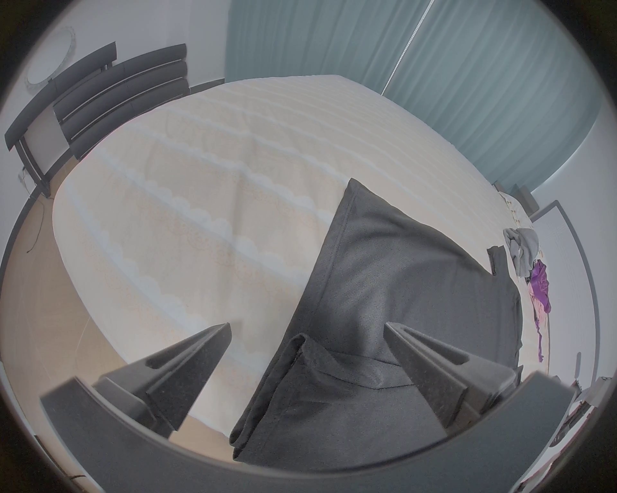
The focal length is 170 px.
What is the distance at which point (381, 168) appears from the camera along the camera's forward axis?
0.871 feet

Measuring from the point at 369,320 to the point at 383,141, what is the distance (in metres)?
0.389

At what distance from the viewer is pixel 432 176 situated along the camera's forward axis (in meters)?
0.336

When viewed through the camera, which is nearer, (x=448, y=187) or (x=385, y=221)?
(x=385, y=221)

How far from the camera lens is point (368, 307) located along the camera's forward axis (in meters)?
0.143

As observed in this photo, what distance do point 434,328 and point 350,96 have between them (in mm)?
766

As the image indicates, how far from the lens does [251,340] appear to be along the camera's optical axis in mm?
113

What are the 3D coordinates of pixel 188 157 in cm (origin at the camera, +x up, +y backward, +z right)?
(11.4, -17.0, -15.3)

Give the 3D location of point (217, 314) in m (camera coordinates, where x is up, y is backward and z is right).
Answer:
(-0.052, -0.114, -0.070)

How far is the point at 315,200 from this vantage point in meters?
0.187

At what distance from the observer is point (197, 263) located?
0.406 ft

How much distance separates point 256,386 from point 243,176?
20.4cm

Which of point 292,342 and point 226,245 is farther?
point 226,245

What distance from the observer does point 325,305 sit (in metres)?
0.136

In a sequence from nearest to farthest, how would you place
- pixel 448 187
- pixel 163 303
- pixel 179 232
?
1. pixel 163 303
2. pixel 179 232
3. pixel 448 187

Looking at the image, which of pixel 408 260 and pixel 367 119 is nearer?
pixel 408 260

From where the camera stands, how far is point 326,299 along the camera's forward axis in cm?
13.8

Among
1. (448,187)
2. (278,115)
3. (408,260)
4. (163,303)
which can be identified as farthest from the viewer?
(448,187)

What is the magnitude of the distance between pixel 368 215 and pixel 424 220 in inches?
5.09

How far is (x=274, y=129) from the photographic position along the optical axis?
0.786 feet

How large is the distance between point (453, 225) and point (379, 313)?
0.887 ft

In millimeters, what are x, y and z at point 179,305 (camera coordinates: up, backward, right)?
(-46, -107, -101)

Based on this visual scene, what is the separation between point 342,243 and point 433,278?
0.133 meters
